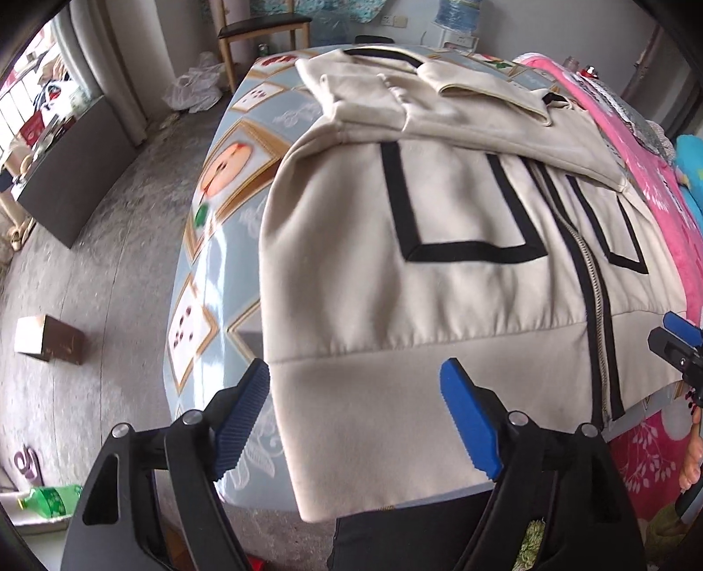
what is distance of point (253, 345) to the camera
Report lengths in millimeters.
149 mm.
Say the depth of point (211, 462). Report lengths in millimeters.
61 mm.
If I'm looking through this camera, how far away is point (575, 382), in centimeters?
13.3 cm.
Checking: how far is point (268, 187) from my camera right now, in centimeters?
19.9 cm.
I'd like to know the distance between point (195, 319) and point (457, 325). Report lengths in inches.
6.7 in.
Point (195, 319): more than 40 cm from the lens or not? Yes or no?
No.
